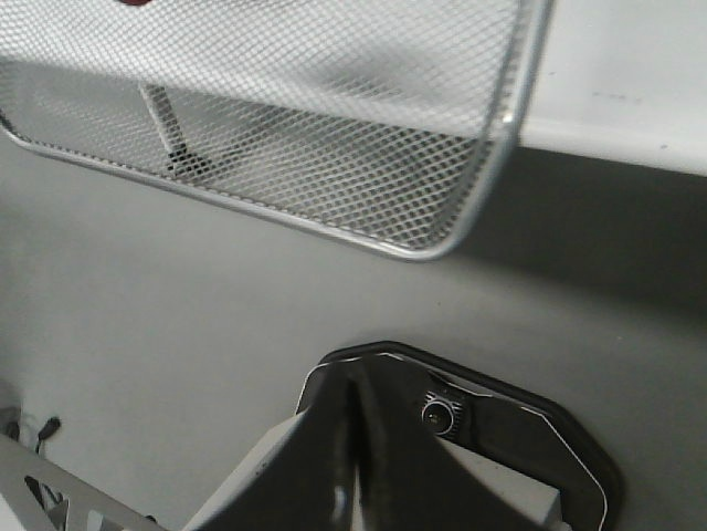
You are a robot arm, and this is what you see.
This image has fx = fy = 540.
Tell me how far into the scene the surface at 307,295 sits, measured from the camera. 113.3 centimeters.
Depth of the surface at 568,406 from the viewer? 91.2 centimeters.
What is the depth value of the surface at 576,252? 92.1 centimeters.
